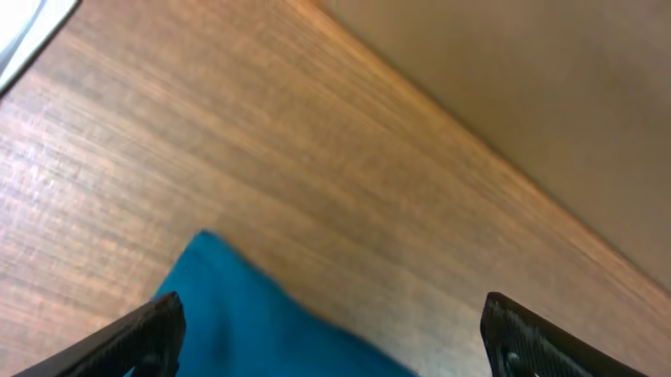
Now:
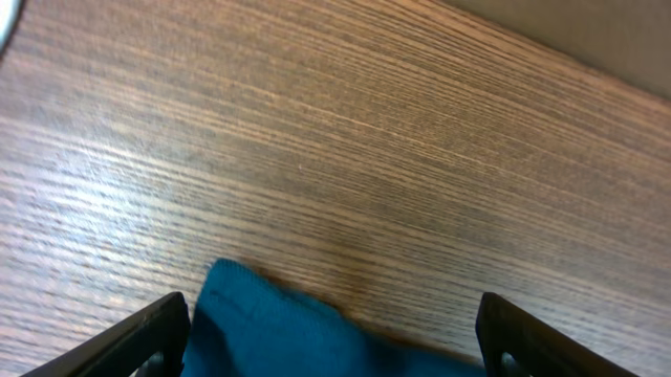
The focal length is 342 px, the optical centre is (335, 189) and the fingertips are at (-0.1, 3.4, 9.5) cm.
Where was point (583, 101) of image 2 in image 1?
[484, 174]
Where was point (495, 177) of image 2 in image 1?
[412, 215]
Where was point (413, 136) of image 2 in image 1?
[361, 171]
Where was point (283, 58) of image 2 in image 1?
[279, 91]
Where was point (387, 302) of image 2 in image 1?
[314, 288]
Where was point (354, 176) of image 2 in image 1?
[312, 191]
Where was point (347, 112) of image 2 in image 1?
[318, 143]
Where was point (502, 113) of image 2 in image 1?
[428, 170]
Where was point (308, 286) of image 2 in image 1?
[260, 264]
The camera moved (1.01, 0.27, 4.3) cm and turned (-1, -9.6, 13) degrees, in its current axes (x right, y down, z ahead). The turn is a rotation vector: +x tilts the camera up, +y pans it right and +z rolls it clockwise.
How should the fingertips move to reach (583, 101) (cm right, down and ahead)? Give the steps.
Match in image 1: (484, 174)
Lens distortion: small
With the camera's turn undone = (484, 174) rotated by (1, 9.6, -13) degrees = (549, 123)
Parallax in x = 549 - 583 = -34 px
Pixels from centre = 549 - 335 = 214 px
Depth = (focal length × move right - pixels from centre × move ahead) / parallax = (342 × 1.01 - 214 × 4.3) / (-34) = (345.42 - 920.2) / (-34) = -574.78 / (-34) = 16.9 cm
Right of the camera ≈ 12.5 cm
Down from the camera ≈ -4.4 cm
From the fingertips = (right, down, depth) - fingertips = (12.5, -4.4, 16.9) - (-0.1, 3.4, 9.5) = (12.6, -7.8, 7.4) cm
If I closed now, would that point be between the fingertips? no
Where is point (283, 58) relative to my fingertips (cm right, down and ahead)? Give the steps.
Match in image 1: (279, 91)
Lens distortion: small
With the camera's turn undone = (279, 91) rotated by (1, 9.6, -13) degrees = (315, 95)
Parallax in y = 95 - 58 = 37 px
Pixels from centre = 95 - 189 = -94 px
Depth = (focal length × move down - pixels from centre × move ahead) / parallax = (342 × 0.27 - (-94) × 4.3) / 37 = (92.34 - (-404.2)) / 37 = 496.54 / 37 = 13.4 cm
Right of the camera = (x - centre x) × depth / focal length = (283 - 335) × 13.4 / 342 = -2.0 cm
Down from the camera = (y - centre y) × depth / focal length = (58 - 189) × 13.4 / 342 = -5.1 cm
From the fingertips = (right, down, depth) - fingertips = (-2.0, -5.1, 13.4) - (-0.1, 3.4, 9.5) = (-1.9, -8.5, 3.9) cm
If I closed now, would that point be between the fingertips? no
